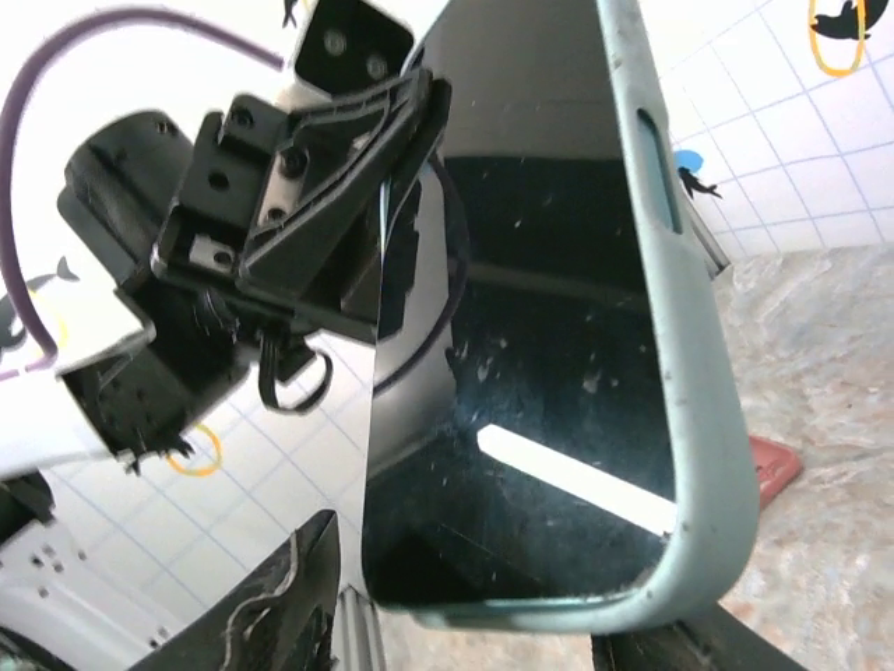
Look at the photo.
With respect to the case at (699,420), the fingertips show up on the left side of the frame.
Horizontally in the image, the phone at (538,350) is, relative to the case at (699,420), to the left.
